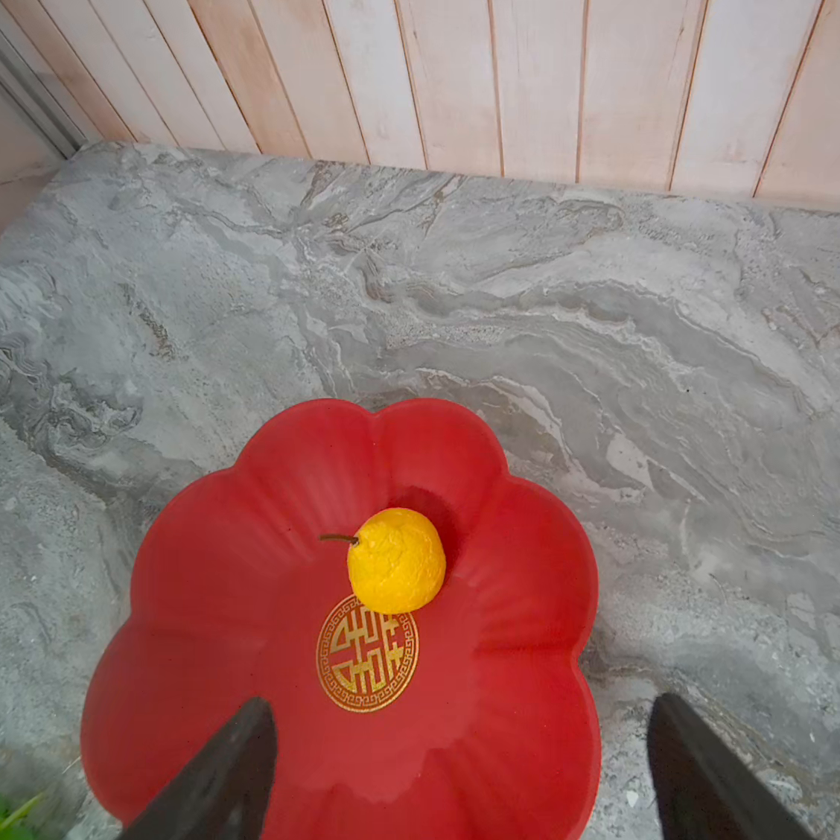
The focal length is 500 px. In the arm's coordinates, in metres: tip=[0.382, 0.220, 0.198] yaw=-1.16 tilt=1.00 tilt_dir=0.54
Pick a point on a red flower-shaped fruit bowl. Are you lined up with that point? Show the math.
Red flower-shaped fruit bowl: pixel (434, 709)
Where the gripper would land if lowered vertically: (521, 734)
Error right in the picture ≈ -0.046 m
Error up in the picture ≈ 0.011 m
Picture right, in the arm's axes = (cos(yaw), sin(yaw)) = (cos(-1.16), sin(-1.16)) = (0.399, -0.917)
Picture up, in the arm's axes = (-sin(yaw), cos(yaw)) = (0.917, 0.399)
Move = error right × picture right + error up × picture up = -0.046 × (0.399, -0.917) + 0.011 × (0.917, 0.399) = (-0.008, 0.047) m
Target = tip + move = (0.382, 0.220) + (-0.008, 0.047) = (0.374, 0.267) m
Distance to move = √((-0.008)² + 0.047²) = 0.048 m
Lined up (within 0.02 m)? 0.048 ≥ 0.02, so no
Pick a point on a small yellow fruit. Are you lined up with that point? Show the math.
Small yellow fruit: pixel (395, 556)
Where the gripper would land if lowered vertically: (521, 734)
Error right in the picture ≈ -0.056 m
Error up in the picture ≈ 0.072 m
Picture right, in the arm's axes = (cos(yaw), sin(yaw)) = (cos(-1.16), sin(-1.16)) = (0.399, -0.917)
Picture up, in the arm's axes = (-sin(yaw), cos(yaw)) = (0.917, 0.399)
Move = error right × picture right + error up × picture up = -0.056 × (0.399, -0.917) + 0.072 × (0.917, 0.399) = (0.044, 0.080) m
Target = tip + move = (0.382, 0.220) + (0.044, 0.080) = (0.426, 0.300) m
Distance to move = √(0.044² + 0.080²) = 0.091 m
Lined up (within 0.02 m)? 0.091 ≥ 0.02, so no
